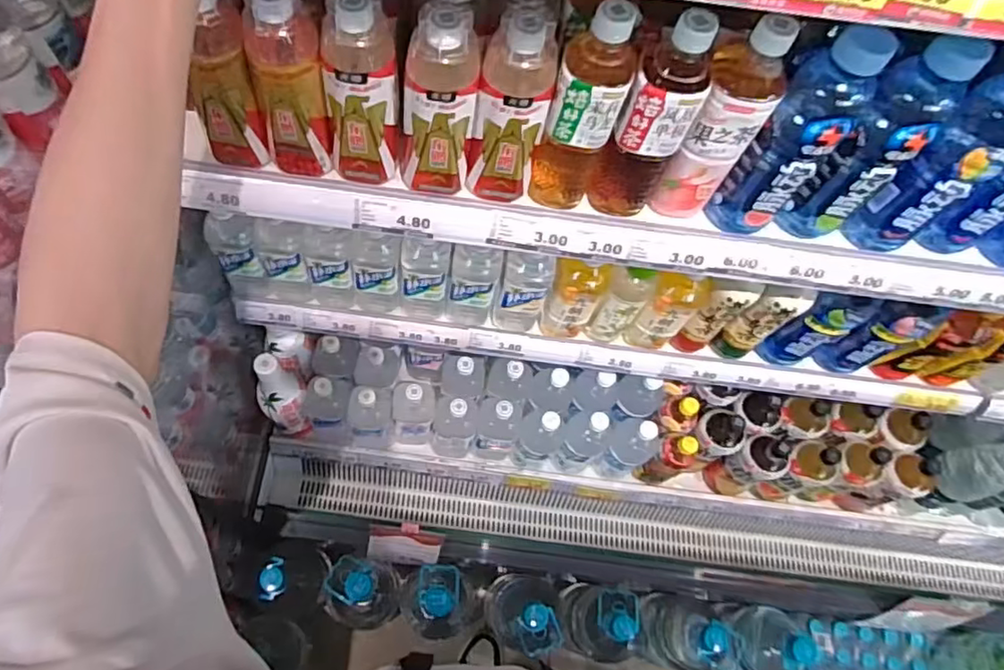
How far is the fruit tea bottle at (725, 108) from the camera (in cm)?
54.5
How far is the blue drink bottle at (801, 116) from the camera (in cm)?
53.6
